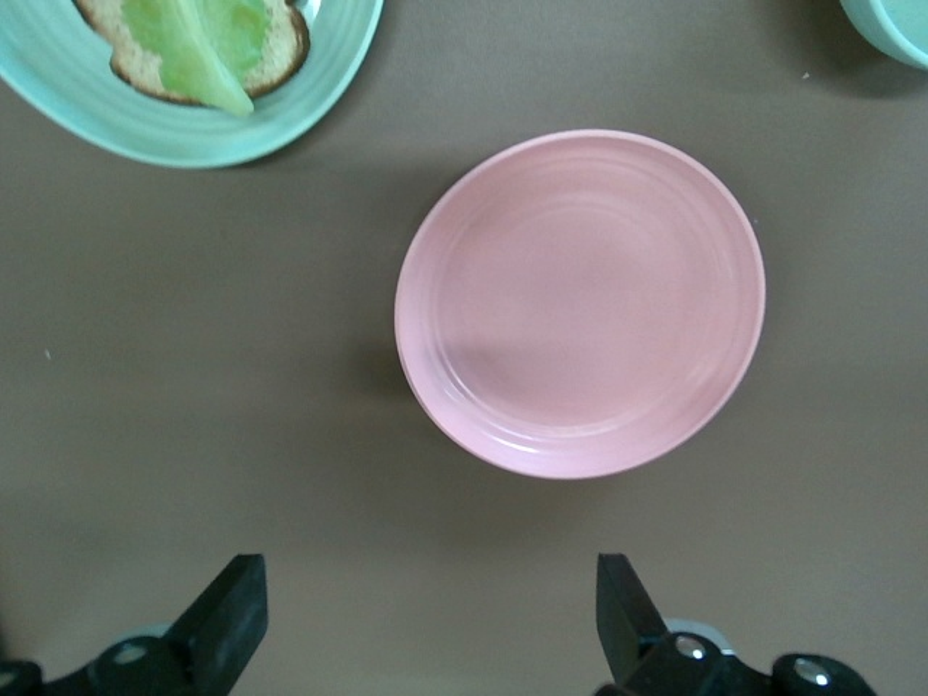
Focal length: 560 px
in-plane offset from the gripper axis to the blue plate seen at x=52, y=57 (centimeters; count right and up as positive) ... (-19, 19)
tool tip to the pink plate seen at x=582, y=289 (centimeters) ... 20
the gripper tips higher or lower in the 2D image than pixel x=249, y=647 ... higher
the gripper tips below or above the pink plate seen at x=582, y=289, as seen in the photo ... below
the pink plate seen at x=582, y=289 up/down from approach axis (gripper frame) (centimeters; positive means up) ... 9
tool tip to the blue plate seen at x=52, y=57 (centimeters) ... 29
